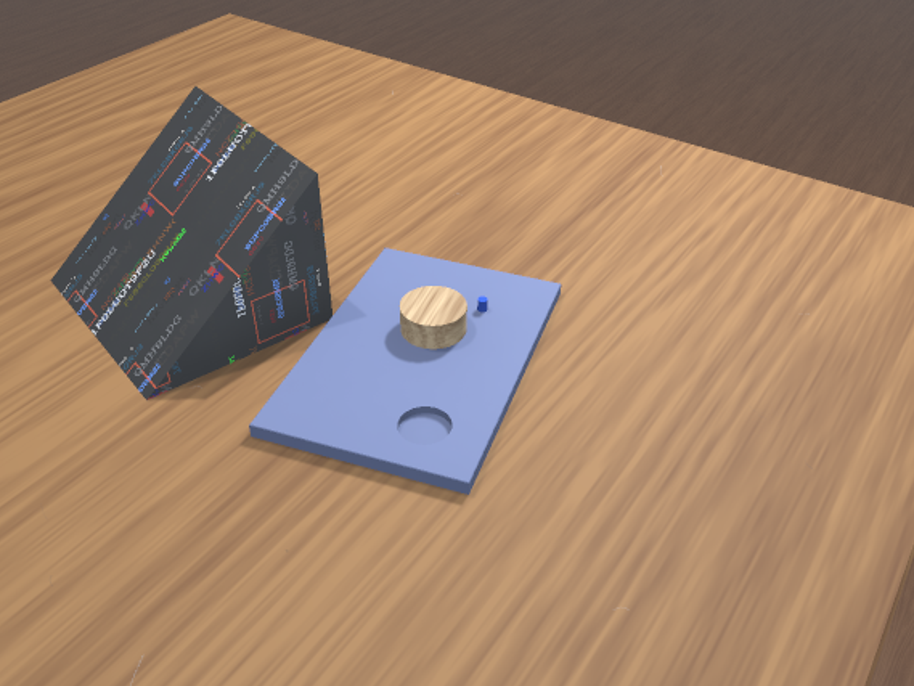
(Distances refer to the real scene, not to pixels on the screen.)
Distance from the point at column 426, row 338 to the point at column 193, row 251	15 cm
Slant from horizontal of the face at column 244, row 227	39°
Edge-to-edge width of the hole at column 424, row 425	3 cm
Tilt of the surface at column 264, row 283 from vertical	0°
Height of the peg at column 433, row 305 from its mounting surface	2 cm
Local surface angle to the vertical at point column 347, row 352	90°
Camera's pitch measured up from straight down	51°
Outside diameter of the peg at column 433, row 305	4 cm
